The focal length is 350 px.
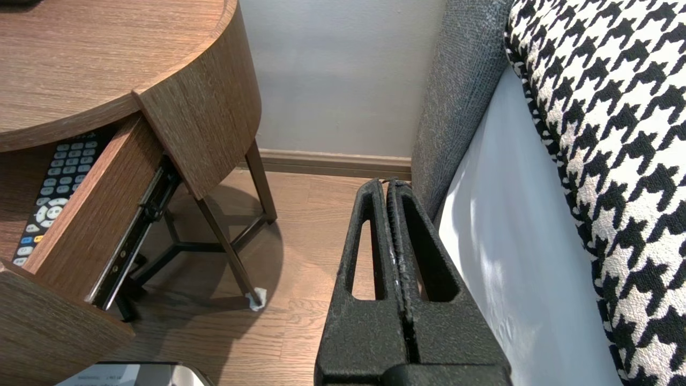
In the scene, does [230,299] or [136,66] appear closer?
[136,66]

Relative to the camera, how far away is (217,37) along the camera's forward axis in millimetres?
314

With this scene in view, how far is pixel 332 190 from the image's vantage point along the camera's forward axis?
108.5 cm

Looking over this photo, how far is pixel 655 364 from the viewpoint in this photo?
0.430 feet

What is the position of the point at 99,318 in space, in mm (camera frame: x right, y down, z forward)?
(-187, 95, 262)

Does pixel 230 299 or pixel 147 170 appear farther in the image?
pixel 230 299

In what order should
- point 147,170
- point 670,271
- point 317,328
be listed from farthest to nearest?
point 317,328
point 147,170
point 670,271

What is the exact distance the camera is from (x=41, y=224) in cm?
29.1

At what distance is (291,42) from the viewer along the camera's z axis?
2.153ft

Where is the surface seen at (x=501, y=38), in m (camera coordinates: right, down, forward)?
(0.131, -0.130, 0.285)

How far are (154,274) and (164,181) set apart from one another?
26.80 inches

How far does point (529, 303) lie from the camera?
0.781 feet

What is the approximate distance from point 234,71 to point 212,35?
1.61 inches

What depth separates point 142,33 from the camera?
33.4cm

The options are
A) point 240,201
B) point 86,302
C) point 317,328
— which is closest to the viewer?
point 86,302

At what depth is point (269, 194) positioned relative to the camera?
3.039ft

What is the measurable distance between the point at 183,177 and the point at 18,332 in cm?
17.9

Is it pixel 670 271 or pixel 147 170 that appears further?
pixel 147 170

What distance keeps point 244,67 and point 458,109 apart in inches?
9.19

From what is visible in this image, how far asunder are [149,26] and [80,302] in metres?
0.263

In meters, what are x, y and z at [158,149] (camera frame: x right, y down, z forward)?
(-0.177, -0.042, 0.328)

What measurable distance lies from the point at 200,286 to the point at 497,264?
81.0cm

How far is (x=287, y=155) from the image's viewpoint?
95.2cm
